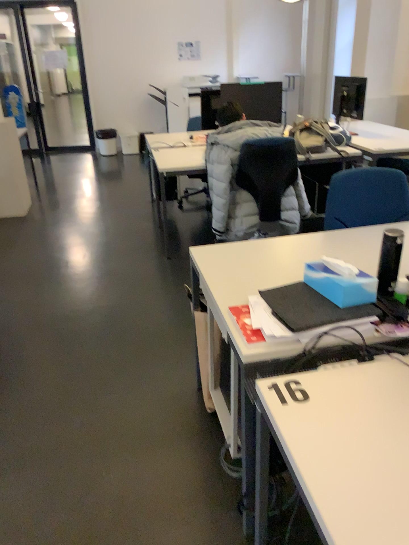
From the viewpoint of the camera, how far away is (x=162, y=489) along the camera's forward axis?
168 cm

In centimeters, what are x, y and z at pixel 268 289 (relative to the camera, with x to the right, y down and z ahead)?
(21, 7, 146)

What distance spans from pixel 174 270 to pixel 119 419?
1.56 metres

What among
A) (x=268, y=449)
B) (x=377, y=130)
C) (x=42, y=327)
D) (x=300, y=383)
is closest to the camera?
(x=300, y=383)

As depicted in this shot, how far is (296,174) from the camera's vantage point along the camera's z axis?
125 inches

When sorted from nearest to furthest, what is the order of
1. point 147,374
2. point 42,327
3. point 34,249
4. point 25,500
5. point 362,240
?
point 25,500 → point 362,240 → point 147,374 → point 42,327 → point 34,249

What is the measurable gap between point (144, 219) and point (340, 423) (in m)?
3.72

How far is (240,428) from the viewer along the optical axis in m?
1.46

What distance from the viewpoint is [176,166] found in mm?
3520

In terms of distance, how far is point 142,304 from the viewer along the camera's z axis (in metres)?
2.98

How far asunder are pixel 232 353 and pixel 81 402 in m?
1.03

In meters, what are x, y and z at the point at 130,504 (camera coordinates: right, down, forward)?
(-0.26, 0.86, 1.63)

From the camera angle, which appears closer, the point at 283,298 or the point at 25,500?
the point at 283,298

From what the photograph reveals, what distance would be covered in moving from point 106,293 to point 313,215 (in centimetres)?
173

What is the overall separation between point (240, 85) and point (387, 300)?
3136 mm

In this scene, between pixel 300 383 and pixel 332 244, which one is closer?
pixel 300 383

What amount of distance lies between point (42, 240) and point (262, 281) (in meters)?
3.08

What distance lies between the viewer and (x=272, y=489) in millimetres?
1545

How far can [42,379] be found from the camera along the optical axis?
2.31 metres

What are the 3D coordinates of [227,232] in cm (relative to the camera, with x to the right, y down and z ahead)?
(18, -25, 331)

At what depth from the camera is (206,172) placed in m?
3.25

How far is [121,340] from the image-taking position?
2.61 metres
